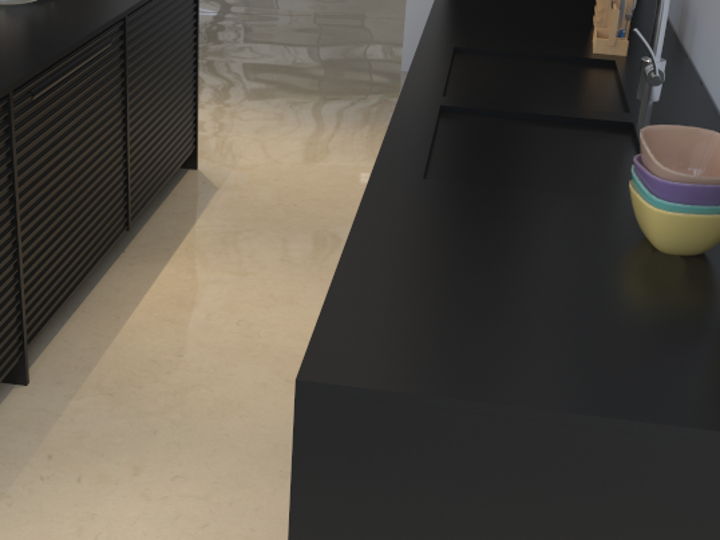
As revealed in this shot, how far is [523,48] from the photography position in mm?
3607

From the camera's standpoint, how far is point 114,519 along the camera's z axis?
2741 millimetres

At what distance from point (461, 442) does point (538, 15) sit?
8.86 feet

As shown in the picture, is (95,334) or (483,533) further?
(95,334)

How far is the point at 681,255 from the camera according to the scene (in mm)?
2169

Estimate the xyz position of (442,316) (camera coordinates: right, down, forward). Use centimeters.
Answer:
(13, 7, 187)

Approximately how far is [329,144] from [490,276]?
3461 mm

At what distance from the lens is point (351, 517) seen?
5.70 ft

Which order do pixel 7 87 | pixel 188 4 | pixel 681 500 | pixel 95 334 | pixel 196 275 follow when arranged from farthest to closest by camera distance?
pixel 188 4 → pixel 196 275 → pixel 95 334 → pixel 7 87 → pixel 681 500

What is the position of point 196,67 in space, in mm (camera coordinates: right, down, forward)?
(-668, -822, 4811)

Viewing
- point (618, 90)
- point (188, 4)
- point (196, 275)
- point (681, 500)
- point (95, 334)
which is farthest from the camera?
point (188, 4)

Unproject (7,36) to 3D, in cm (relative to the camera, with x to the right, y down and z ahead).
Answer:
(-101, -67, 338)

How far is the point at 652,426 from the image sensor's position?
162 cm

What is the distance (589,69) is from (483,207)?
52.0 inches

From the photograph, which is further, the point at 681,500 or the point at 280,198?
the point at 280,198

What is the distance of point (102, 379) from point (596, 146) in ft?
4.94

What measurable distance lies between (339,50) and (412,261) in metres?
5.19

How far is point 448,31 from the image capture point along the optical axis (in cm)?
377

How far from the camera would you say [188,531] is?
8.92 feet

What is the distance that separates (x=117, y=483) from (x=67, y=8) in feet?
5.43

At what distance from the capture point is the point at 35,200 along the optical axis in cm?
321

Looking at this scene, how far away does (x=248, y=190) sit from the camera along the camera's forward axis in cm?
480
